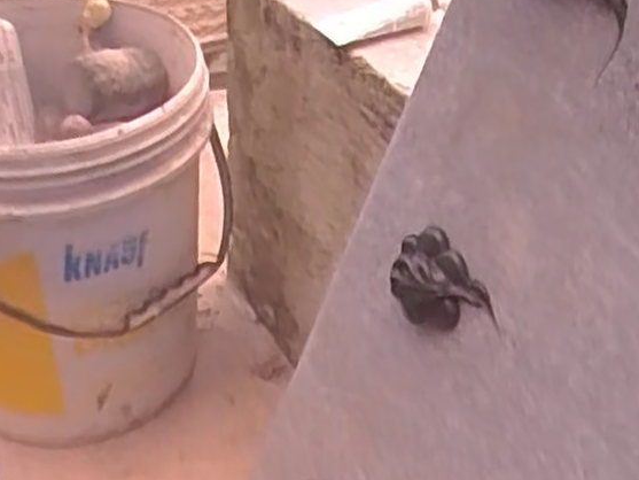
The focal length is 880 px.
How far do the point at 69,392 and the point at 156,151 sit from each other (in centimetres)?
28.3

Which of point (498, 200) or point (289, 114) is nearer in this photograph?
point (498, 200)

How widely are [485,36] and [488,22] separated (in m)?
0.013

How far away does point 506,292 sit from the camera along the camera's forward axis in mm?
539

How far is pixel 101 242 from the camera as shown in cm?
71.3

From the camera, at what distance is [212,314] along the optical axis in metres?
1.014

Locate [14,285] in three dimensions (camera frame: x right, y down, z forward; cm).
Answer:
(-24.7, 3.7, 70.1)

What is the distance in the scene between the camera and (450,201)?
582mm

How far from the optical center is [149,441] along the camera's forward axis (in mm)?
866

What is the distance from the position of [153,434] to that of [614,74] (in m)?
0.594

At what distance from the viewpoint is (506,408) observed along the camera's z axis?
1.748 ft

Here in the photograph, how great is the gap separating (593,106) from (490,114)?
0.255 feet

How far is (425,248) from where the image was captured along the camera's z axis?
0.583m

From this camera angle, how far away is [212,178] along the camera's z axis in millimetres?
1152

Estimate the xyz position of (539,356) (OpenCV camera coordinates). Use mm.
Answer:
(126, 67, 514)

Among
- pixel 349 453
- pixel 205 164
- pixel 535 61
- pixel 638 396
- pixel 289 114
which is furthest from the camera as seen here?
pixel 205 164

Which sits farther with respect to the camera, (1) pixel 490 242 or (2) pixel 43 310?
(2) pixel 43 310

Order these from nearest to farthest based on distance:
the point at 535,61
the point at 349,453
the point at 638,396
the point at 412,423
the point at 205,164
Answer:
the point at 638,396, the point at 535,61, the point at 412,423, the point at 349,453, the point at 205,164

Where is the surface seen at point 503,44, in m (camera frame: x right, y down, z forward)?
(0.110, -0.117, 0.536)

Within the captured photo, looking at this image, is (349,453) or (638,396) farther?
(349,453)

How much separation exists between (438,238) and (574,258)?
0.340 feet

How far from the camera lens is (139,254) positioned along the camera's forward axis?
74.8 cm

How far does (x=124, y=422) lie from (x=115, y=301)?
0.512 feet
